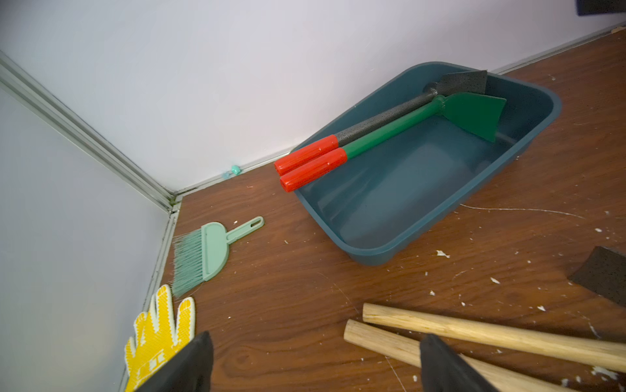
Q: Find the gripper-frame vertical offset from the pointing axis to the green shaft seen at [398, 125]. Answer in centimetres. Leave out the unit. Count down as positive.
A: -4.2
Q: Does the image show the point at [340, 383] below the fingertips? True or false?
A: true
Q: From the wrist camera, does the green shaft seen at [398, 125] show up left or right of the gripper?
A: right
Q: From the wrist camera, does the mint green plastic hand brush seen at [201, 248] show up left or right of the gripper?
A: left
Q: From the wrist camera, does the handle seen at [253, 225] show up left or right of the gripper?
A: left
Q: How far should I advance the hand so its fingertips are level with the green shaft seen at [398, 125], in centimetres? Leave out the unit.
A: 33.8
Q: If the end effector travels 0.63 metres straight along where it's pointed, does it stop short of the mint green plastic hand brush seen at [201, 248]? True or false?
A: false
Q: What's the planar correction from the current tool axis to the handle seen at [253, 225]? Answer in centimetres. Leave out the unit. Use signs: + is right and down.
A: (-11.5, 12.3)
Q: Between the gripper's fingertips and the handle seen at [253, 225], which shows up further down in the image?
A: the gripper's fingertips
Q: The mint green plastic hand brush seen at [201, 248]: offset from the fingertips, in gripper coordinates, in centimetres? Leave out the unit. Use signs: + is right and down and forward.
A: (-21.5, 15.8, 28.5)
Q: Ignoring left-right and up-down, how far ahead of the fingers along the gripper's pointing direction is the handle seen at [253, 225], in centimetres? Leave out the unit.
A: 30.6
